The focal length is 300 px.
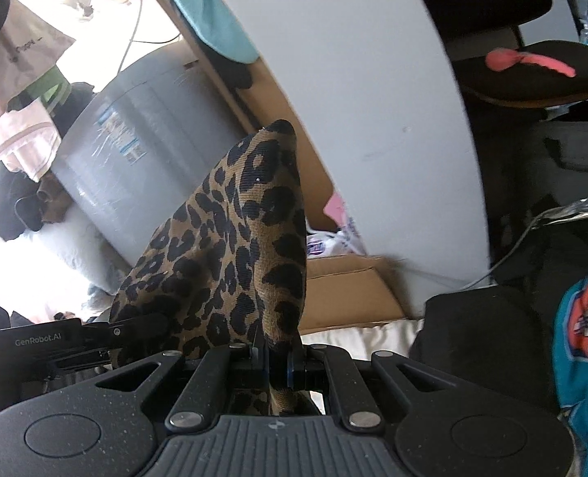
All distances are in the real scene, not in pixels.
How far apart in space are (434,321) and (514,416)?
58.5 cm

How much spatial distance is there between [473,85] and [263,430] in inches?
24.96

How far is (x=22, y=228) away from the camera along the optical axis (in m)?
0.761

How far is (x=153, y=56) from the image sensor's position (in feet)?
2.044

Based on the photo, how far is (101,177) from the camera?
685 millimetres

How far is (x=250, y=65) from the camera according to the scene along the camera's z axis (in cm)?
67.4

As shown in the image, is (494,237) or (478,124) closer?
(478,124)

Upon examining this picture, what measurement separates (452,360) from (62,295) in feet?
4.080

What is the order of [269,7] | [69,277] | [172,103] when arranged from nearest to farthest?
1. [269,7]
2. [172,103]
3. [69,277]

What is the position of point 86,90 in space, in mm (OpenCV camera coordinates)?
(-553, -420, 611)

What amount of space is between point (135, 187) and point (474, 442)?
802mm

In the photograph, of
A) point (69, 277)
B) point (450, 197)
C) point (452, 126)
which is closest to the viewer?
point (452, 126)

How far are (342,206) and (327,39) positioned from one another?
0.439 metres

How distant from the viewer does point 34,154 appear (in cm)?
54.9

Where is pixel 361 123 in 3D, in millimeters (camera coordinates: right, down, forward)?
(100, -171, 422)

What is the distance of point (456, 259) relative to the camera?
1.766 ft

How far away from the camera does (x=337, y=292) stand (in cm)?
61.7

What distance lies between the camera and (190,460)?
0.041m

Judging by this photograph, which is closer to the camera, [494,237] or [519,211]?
[519,211]

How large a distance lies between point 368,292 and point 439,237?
0.181 meters

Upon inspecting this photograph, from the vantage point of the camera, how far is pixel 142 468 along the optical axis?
1.42 inches

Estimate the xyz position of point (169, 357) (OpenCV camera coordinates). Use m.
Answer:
(-0.037, 0.035, 0.080)

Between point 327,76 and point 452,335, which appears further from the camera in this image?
point 452,335
